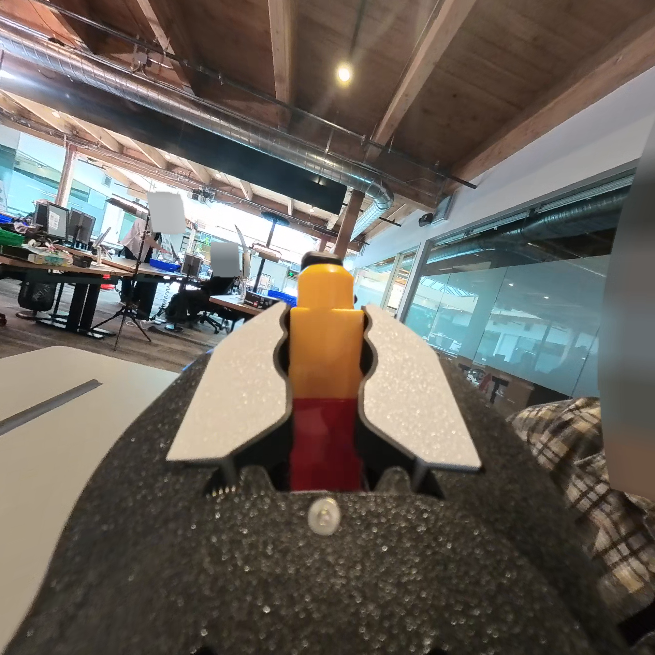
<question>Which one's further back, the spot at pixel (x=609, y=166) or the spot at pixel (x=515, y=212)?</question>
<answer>the spot at pixel (x=515, y=212)</answer>
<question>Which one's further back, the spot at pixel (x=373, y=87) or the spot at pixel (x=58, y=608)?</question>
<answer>the spot at pixel (x=373, y=87)</answer>
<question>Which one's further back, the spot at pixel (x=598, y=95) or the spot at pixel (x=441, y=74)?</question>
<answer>the spot at pixel (x=441, y=74)</answer>
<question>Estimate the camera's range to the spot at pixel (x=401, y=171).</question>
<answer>3.97 metres</answer>
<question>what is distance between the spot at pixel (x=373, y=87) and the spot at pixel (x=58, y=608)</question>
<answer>4.01 metres</answer>
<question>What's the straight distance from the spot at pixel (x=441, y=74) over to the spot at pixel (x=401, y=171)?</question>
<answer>1.39 metres</answer>
